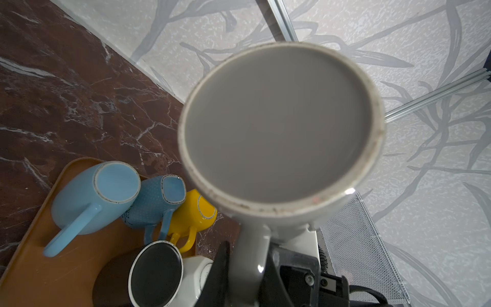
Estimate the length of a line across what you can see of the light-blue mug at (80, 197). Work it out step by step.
True size ≈ 7.4 cm
Opposite edges: (70, 180), (99, 229)
Size in the image = √((99 - 70)² + (229 - 180)²) = 57 px
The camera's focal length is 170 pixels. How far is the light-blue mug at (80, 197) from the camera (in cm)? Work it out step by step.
Depth = focal length · true size / size in the image = 170 · 7.4 / 57 = 22.1 cm
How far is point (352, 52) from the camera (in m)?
0.56
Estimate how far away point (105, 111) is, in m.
0.37
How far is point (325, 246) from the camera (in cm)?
72.6
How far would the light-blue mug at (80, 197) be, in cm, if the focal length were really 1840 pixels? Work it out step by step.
Depth = focal length · true size / size in the image = 1840 · 7.4 / 57 = 238.9 cm
